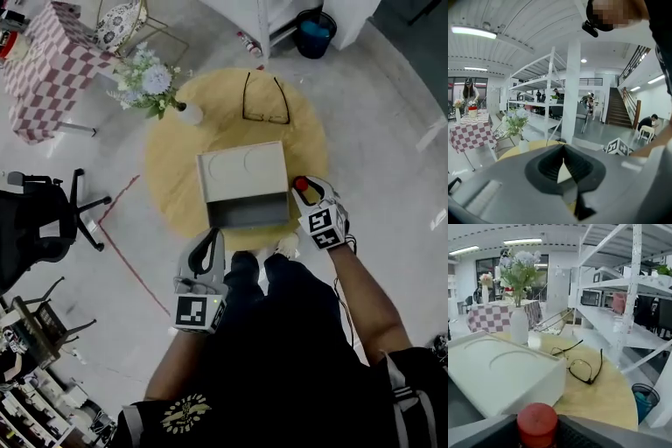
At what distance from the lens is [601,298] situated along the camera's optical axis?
558.3 cm

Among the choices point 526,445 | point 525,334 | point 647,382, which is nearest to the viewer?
point 526,445

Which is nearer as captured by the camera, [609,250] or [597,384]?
[597,384]

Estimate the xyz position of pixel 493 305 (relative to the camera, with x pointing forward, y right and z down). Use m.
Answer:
(1.191, -0.660, -0.326)

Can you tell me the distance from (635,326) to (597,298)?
458.2 centimetres

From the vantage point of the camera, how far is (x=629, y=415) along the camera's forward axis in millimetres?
200

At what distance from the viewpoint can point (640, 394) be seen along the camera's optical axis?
87.0 cm

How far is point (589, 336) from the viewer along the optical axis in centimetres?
243.8

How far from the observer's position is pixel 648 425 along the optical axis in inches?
34.71

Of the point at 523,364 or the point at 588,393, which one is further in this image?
the point at 588,393

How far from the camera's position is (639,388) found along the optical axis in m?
0.974

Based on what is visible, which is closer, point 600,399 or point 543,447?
point 543,447

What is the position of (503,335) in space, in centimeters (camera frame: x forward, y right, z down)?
(51.4, -24.1, -0.7)

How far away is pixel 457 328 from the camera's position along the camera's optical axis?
3.074 meters

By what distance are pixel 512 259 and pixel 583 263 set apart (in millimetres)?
1995

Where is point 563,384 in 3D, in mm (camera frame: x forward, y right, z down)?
(213, 7, 83)

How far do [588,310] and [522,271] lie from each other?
1.884 meters

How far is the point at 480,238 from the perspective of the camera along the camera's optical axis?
10.467ft

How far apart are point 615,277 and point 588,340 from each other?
1.073m

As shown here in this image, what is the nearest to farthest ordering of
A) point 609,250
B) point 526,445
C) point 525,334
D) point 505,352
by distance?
point 526,445 < point 505,352 < point 525,334 < point 609,250

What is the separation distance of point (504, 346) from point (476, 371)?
0.094 metres

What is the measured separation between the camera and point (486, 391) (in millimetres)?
125

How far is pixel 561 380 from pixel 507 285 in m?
0.385
